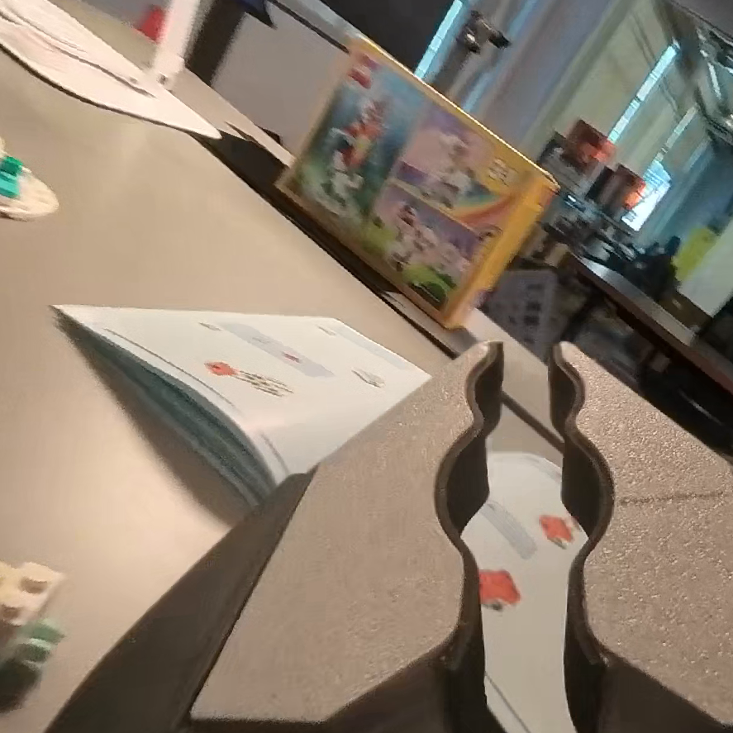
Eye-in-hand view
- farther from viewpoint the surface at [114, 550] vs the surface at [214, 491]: the surface at [214, 491]
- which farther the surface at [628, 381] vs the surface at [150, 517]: the surface at [628, 381]
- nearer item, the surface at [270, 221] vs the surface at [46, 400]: the surface at [46, 400]
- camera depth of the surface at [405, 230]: 55 cm
